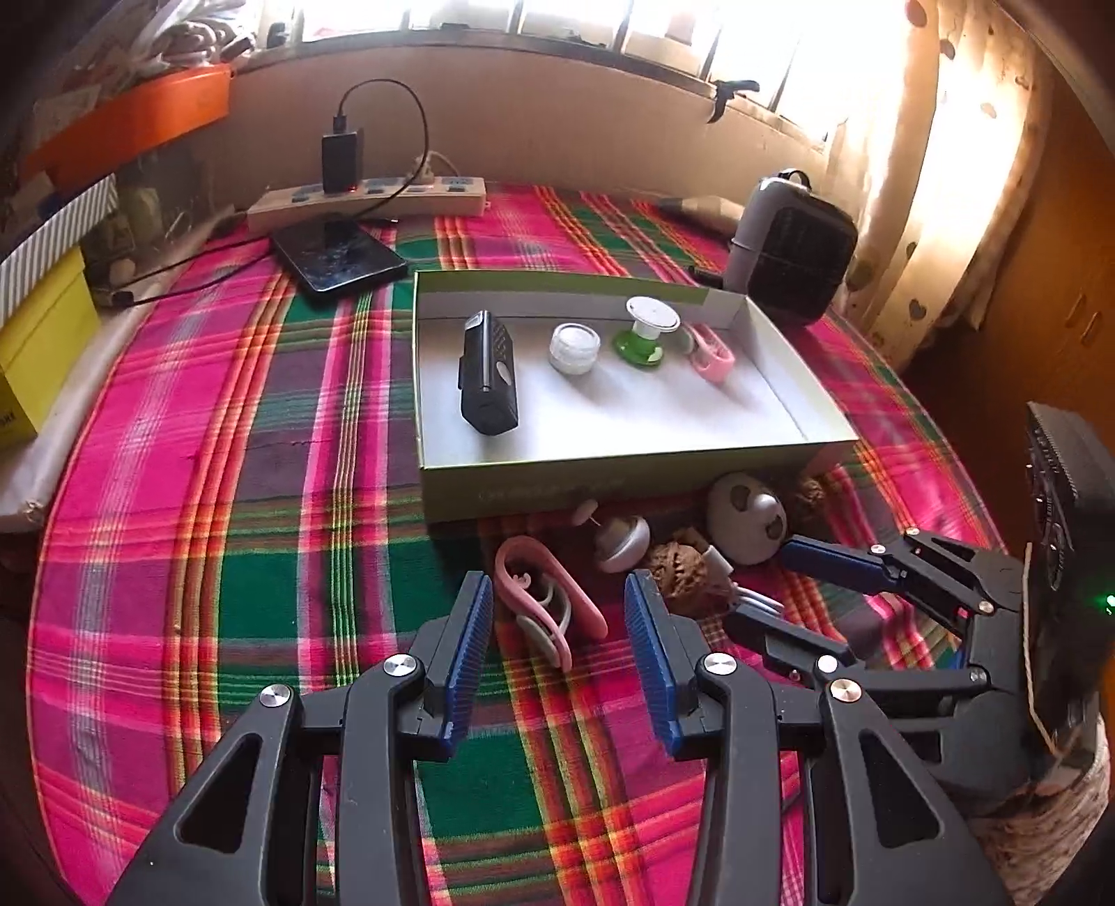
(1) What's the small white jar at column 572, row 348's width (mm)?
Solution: 27
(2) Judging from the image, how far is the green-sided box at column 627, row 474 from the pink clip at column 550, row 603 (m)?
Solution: 0.060
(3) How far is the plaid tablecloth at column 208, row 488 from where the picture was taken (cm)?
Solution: 15.2
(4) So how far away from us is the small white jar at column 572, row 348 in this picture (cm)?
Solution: 22.7
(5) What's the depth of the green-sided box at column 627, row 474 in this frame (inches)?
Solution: 6.8
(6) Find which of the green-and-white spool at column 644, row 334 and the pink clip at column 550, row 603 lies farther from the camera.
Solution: green-and-white spool
